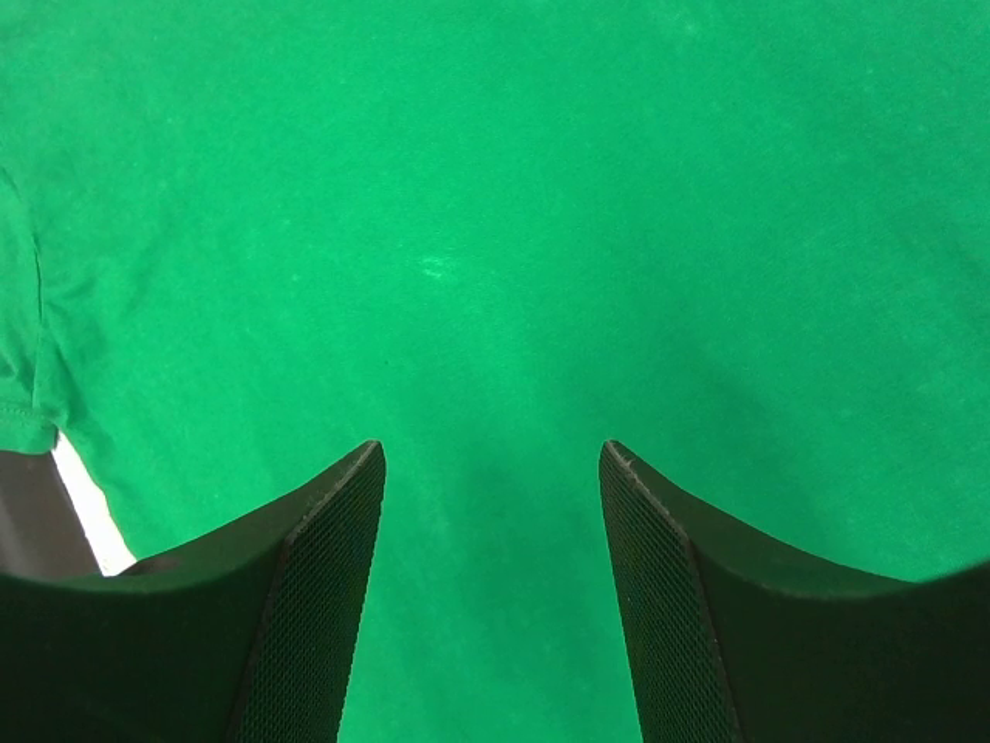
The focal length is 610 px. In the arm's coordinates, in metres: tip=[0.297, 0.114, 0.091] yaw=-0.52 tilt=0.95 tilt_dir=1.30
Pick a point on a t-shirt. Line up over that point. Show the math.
T-shirt: at (489, 239)
Where the gripper would land: (562, 438)
Error right in the picture ≈ -0.028 m
Error up in the picture ≈ 0.075 m
Picture right, in the arm's axes = (cos(yaw), sin(yaw)) = (cos(-0.52), sin(-0.52)) = (0.868, -0.497)
Picture up, in the arm's axes = (-sin(yaw), cos(yaw)) = (0.497, 0.868)
Move = error right * picture right + error up * picture up = -0.028 * (0.868, -0.497) + 0.075 * (0.497, 0.868) = (0.013, 0.079) m
New position = tip + move = (0.297, 0.114) + (0.013, 0.079) = (0.310, 0.193) m
Distance to move = sqrt(0.013^2 + 0.079^2) = 0.080 m
Already lined up (within 0.02 m)? 0.080 >= 0.02, so no
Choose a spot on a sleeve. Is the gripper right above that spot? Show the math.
Sleeve: at (25, 429)
Where the gripper would land: (562, 438)
Error right in the picture ≈ -0.276 m
Error up in the picture ≈ 0.000 m
Picture right, in the arm's axes = (cos(yaw), sin(yaw)) = (cos(-0.52), sin(-0.52)) = (0.868, -0.497)
Picture up, in the arm's axes = (-sin(yaw), cos(yaw)) = (0.497, 0.868)
Move = error right * picture right + error up * picture up = -0.276 * (0.868, -0.497) + 0.000 * (0.497, 0.868) = (-0.240, 0.137) m
New position = tip + move = (0.297, 0.114) + (-0.240, 0.137) = (0.057, 0.251) m
Distance to move = sqrt((-0.240)^2 + 0.137^2) = 0.276 m
Lined up (within 0.02 m)? 0.276 >= 0.02, so no
